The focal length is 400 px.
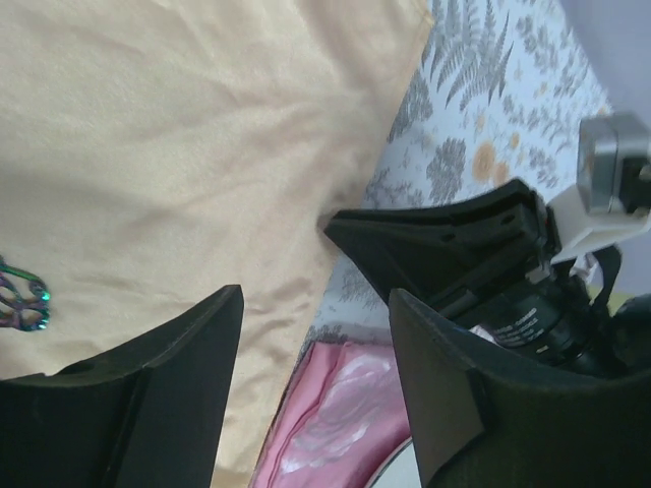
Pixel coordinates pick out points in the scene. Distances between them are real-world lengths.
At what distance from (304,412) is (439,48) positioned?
295 mm

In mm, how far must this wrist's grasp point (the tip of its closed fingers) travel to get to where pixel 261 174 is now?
111

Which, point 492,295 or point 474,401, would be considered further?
point 492,295

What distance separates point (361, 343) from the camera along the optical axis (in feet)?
1.123

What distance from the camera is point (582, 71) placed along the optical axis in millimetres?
469

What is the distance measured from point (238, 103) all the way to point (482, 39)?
0.239m

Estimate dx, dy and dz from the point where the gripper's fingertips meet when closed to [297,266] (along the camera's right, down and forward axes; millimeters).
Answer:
(-12, -5, 124)

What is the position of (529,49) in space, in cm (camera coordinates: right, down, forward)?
(20.7, -19.4, 38.5)

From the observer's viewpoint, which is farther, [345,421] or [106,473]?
[345,421]

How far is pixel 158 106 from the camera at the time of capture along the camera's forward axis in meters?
0.191

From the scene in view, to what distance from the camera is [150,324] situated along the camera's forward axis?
0.716 ft

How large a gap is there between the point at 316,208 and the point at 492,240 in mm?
113

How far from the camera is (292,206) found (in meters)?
0.257

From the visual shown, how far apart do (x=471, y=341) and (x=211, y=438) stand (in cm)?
7.5

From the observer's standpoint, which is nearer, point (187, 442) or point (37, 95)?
point (187, 442)

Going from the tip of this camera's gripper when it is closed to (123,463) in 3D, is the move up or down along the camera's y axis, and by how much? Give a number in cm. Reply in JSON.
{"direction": "down", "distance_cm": 1.8}

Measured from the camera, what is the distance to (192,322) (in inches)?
4.09

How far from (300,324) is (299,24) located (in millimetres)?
193

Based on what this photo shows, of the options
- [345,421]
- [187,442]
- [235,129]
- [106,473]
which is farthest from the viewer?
[345,421]

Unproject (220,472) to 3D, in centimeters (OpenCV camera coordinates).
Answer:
(-6.8, 15.8, 27.8)

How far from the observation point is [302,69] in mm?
233

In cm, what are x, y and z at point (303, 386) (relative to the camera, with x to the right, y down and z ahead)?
(-1.0, 10.2, 29.1)

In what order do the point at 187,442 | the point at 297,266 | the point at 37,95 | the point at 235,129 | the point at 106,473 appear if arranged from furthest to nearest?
the point at 297,266 → the point at 235,129 → the point at 37,95 → the point at 187,442 → the point at 106,473

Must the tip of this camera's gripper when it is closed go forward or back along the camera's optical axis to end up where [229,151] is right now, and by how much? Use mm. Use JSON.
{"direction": "forward", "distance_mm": 71}

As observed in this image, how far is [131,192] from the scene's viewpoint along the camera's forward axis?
19.4cm

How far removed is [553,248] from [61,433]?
8.84 inches

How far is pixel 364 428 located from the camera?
365 mm
